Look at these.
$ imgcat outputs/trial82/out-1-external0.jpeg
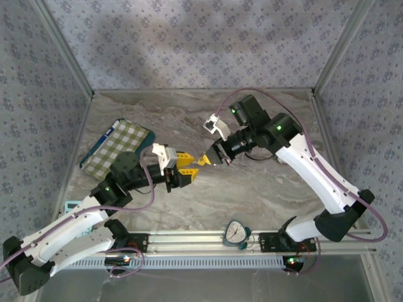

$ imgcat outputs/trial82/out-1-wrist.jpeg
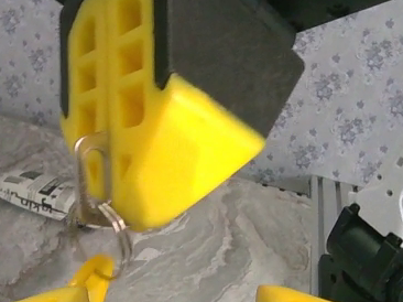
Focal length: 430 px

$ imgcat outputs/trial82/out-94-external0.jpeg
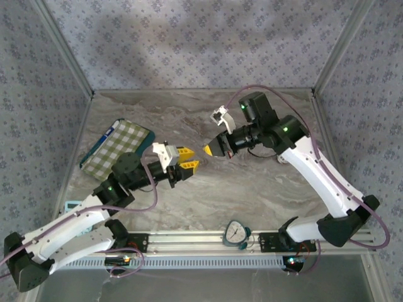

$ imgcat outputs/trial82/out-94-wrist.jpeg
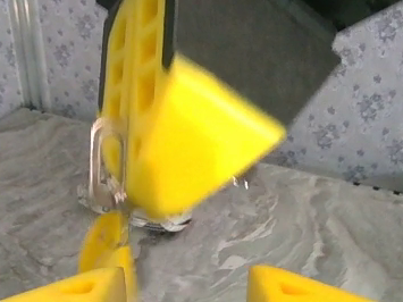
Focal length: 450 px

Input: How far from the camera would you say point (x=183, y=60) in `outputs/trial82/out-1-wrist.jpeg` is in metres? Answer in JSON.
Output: {"estimate_m": 0.097}
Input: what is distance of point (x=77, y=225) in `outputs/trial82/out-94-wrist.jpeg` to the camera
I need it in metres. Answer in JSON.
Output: {"estimate_m": 0.585}
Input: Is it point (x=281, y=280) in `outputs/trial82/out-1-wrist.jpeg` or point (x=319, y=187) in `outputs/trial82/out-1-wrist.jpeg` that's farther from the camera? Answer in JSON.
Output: {"estimate": "point (x=319, y=187) in `outputs/trial82/out-1-wrist.jpeg`"}
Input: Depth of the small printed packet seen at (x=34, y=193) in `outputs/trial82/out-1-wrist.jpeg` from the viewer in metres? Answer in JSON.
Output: {"estimate_m": 0.547}
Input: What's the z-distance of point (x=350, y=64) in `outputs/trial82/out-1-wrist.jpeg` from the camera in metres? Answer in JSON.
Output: {"estimate_m": 0.690}
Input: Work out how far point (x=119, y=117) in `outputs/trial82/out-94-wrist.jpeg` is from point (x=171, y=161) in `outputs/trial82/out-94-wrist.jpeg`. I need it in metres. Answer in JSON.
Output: {"estimate_m": 0.021}
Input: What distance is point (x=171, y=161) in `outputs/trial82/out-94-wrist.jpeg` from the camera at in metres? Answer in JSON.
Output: {"estimate_m": 0.107}
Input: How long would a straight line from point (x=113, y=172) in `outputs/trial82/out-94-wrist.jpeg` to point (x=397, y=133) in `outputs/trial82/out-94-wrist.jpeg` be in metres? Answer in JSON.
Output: {"estimate_m": 0.685}
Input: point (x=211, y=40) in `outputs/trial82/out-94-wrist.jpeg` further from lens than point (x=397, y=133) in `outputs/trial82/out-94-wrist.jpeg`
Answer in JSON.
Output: {"estimate": false}
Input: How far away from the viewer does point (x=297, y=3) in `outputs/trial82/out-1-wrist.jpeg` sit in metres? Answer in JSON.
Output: {"estimate_m": 0.135}
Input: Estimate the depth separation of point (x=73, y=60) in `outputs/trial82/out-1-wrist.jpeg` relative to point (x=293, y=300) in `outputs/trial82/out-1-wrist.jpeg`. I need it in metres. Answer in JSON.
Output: {"estimate_m": 0.039}
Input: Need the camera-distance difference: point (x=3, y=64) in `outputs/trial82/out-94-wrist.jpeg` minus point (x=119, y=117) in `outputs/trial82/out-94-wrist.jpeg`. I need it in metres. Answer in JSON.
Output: {"estimate_m": 0.725}
